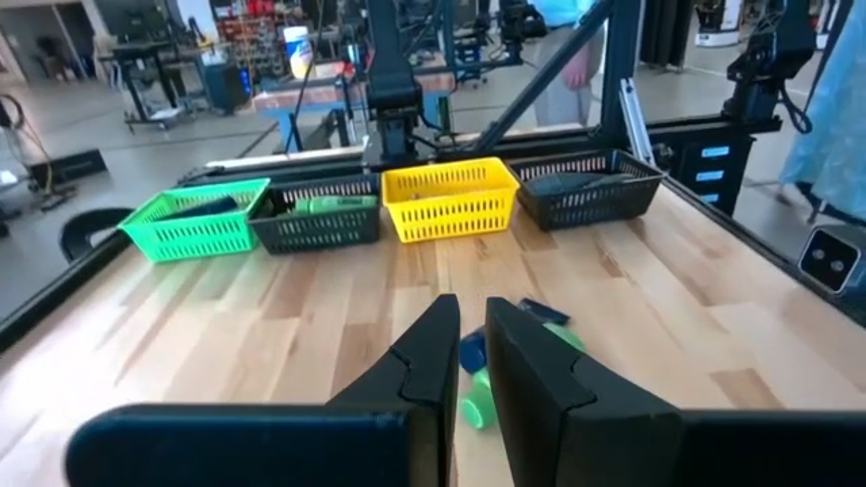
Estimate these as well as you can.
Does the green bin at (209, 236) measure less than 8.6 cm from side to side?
no

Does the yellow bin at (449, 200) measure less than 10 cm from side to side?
no

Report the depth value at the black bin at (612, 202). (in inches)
around 19.6 in

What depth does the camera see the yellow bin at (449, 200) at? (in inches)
around 19.1 in

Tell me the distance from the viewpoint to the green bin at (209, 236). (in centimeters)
around 51.5 cm

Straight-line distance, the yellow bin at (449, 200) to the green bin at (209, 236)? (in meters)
around 0.287 m

